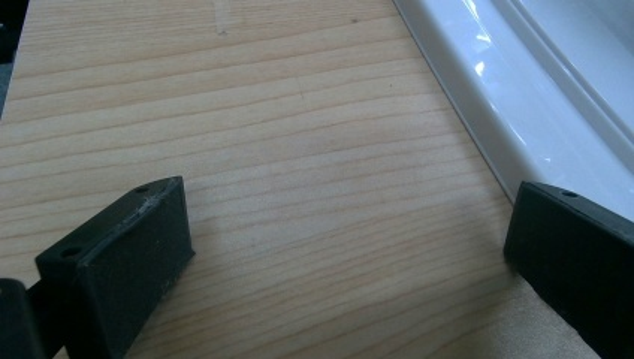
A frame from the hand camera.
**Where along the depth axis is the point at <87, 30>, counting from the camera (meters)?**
It's 0.134 m away.

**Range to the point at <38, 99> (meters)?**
Looks like 0.119 m.

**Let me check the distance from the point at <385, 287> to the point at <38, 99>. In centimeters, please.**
Approximately 14.0 cm.

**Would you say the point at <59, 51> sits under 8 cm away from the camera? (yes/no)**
no

